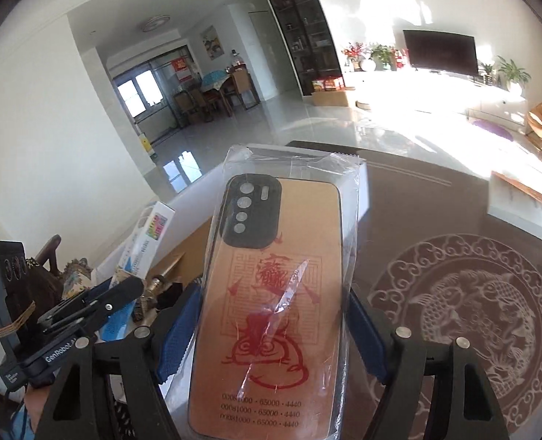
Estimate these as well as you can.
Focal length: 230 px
How much farther into the scene does point (198, 158) lie than point (214, 242)? -> 273.9 centimetres
Q: distance between point (445, 238) and point (198, 158)? -> 299.8 centimetres
In terms of depth, which comes first from the camera: point (109, 108) or point (265, 308)? -> Point (265, 308)
Estimate how far from the lens point (305, 359) is. -> 9.7 centimetres
quick check: point (445, 238) or point (90, 183) closer to cam? -> Point (445, 238)
Checking: how far is point (214, 242) from point (265, 308)? -> 4.9 centimetres
